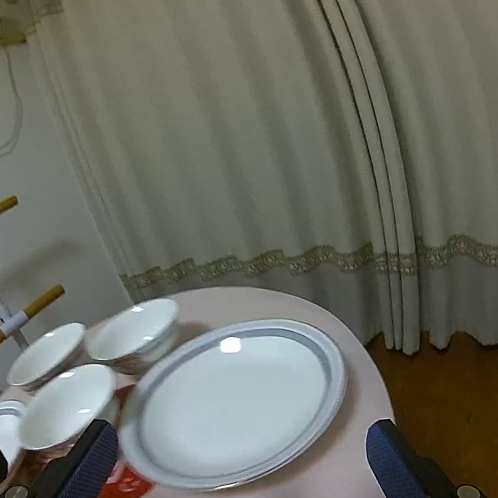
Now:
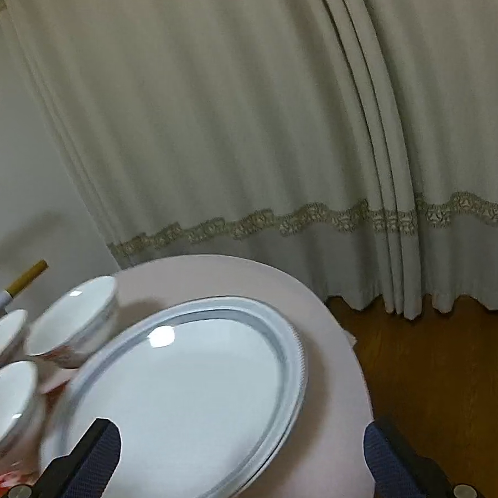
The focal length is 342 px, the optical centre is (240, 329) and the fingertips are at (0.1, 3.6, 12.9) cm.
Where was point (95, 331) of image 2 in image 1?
[163, 341]
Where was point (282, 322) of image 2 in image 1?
[327, 340]
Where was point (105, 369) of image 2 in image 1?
[170, 374]
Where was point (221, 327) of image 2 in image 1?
[273, 342]
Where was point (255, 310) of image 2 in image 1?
[303, 330]
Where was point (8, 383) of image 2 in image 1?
[77, 382]
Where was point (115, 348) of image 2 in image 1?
[179, 357]
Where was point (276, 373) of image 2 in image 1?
[322, 379]
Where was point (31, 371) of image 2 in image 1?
[108, 371]
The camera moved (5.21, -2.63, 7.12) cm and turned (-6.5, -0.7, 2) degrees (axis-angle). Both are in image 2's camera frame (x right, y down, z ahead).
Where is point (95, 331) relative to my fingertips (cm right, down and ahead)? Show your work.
Same point in image 1: (163, 341)
Lens distortion: too large to triangulate
Depth by eye ≈ 28.4 cm
Right of the camera ≈ -12.9 cm
Down from the camera ≈ 0.2 cm
Offset = (right, down, depth) - fingertips = (-12.9, 0.2, 28.4) - (0.1, 3.6, 12.9) = (-13.0, -3.4, 15.5) cm
Is that point where the fingertips would close? no
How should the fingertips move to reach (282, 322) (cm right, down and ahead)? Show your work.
Same point in image 1: (327, 340)
Lens distortion: small
Corrected for the turn = (327, 340) rotated by (6.5, 0.7, -2) degrees = (331, 298)
Parallax in x = 331 - 282 = 49 px
Pixels from centre = 331 - 240 = 91 px
Depth = (focal length · move right - pixels from centre · move ahead) / parallax = (342 · 5.21 - 91 · 7.12) / 49 = (1781.82 - 647.92) / 49 = 1133.9 / 49 = 23.1 cm
Right of the camera = (x - centre x) · depth / focal length = (282 - 240) · 23.1 / 342 = 2.8 cm
Down from the camera = (y - centre y) · depth / focal length = (322 - 329) · 23.1 / 342 = -0.5 cm
Offset = (right, down, depth) - fingertips = (2.8, -0.5, 23.1) - (0.1, 3.6, 12.9) = (2.7, -4.1, 10.2) cm
Is that point where the fingertips would close? no
